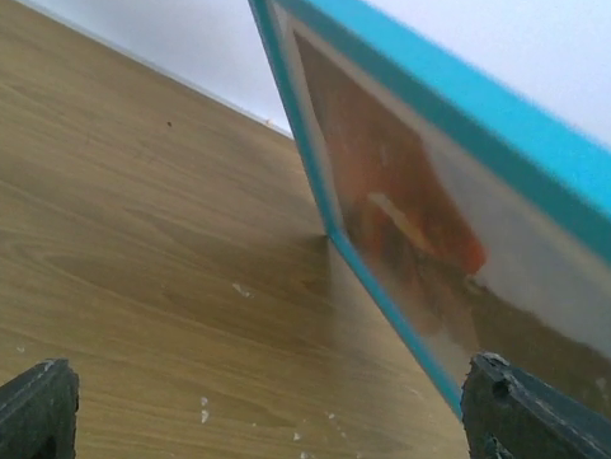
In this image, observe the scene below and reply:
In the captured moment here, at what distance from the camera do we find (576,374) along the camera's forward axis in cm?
23.9

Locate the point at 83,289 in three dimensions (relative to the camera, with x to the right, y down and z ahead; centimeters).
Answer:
(-16.9, 4.6, 36.9)

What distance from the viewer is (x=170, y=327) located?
39.8 centimetres

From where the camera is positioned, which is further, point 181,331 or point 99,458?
point 181,331

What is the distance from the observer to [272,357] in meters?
0.442

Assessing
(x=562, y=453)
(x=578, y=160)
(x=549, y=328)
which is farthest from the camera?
(x=549, y=328)

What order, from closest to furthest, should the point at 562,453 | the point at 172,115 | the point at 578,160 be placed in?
the point at 562,453 → the point at 578,160 → the point at 172,115

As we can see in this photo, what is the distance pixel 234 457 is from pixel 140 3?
18.50 inches

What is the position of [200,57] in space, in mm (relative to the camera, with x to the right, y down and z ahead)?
(-128, -209, 591)

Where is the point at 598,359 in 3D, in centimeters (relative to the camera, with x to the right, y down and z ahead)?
(11.9, 5.3, 21.4)

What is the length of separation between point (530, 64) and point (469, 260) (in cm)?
46.0

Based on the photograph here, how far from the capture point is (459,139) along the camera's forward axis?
20.6 centimetres

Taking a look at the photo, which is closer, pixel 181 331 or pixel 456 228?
pixel 456 228

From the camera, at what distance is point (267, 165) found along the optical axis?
596 mm

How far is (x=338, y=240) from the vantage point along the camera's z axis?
56.8 cm

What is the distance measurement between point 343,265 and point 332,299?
0.057 m

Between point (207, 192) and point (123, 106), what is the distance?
12.8 cm

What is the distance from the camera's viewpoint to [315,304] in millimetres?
513

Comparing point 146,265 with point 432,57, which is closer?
point 432,57

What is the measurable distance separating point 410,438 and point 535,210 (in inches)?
14.38

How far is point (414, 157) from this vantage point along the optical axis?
25.9cm

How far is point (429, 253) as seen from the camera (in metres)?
0.323

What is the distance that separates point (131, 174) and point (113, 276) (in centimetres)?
11.4
